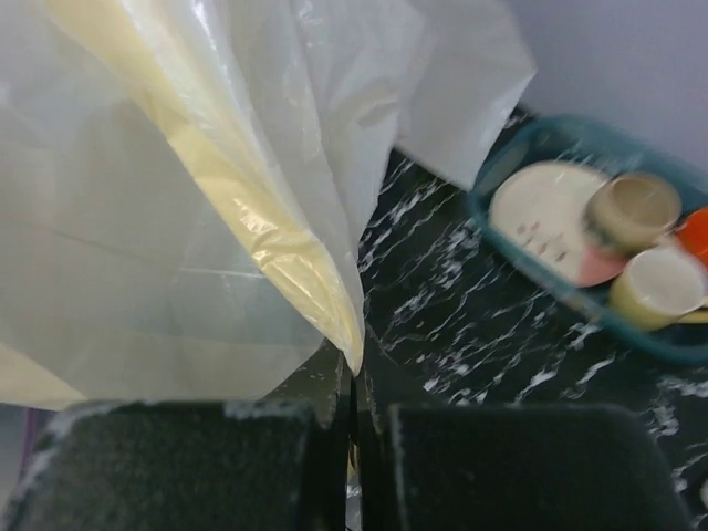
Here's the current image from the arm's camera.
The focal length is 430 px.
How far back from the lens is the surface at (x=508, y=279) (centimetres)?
62.1 centimetres
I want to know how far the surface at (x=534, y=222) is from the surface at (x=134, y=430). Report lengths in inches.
26.3 inches
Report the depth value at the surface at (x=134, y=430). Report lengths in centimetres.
3.3 centimetres
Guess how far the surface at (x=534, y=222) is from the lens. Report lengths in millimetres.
635 millimetres
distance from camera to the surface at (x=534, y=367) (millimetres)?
560 millimetres
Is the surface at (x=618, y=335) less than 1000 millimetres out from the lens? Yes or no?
Yes
